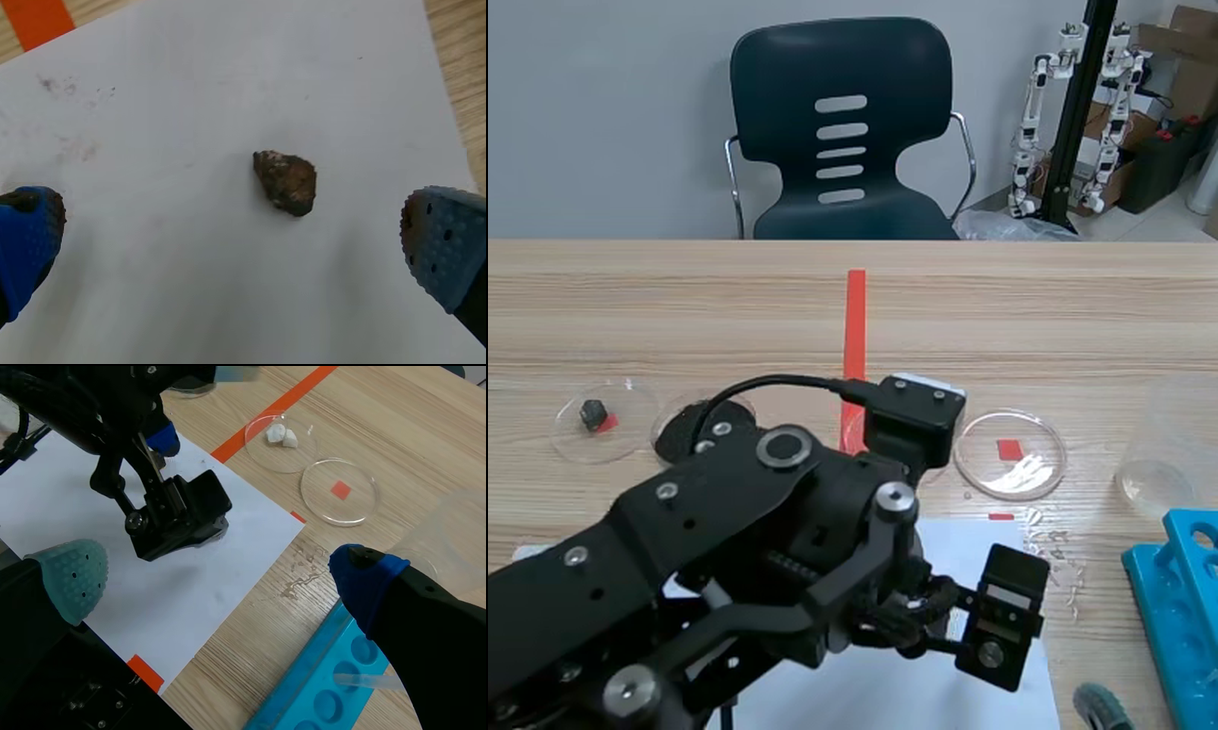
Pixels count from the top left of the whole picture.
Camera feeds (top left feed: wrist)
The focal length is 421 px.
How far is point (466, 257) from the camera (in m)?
0.086
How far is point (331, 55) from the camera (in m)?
0.149
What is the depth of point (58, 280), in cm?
16.2
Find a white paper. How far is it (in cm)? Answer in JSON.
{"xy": [173, 296], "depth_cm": 16.7}
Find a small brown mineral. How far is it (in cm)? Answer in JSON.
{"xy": [285, 181], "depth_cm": 13.9}
